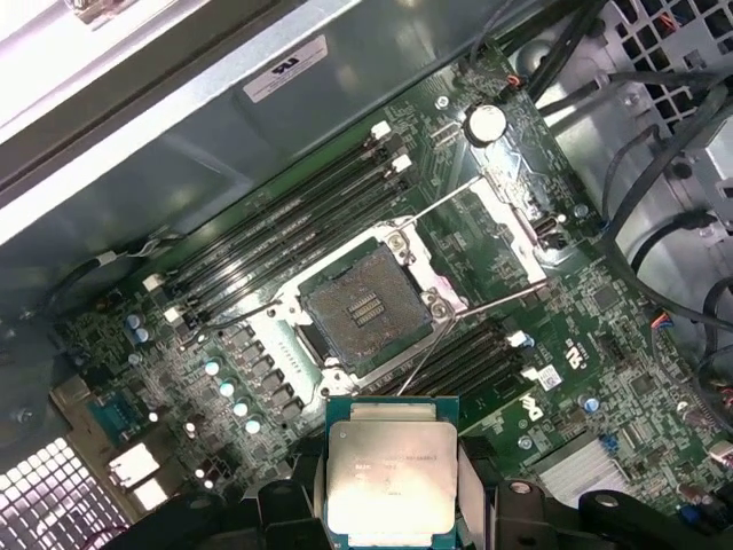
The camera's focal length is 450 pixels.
[INFO] farther target (the surface at <674, 368>, the surface at <474, 447>): The surface at <674, 368>.
[INFO] estimated depth of the surface at <712, 118>: 190 millimetres.
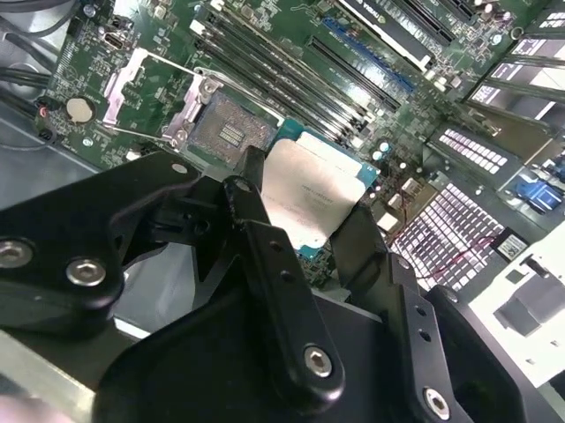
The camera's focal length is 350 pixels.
[INFO] farther target (the surface at <531, 68>, the surface at <79, 195>): The surface at <531, 68>.
[INFO] estimated depth of the surface at <472, 96>: 286 millimetres.
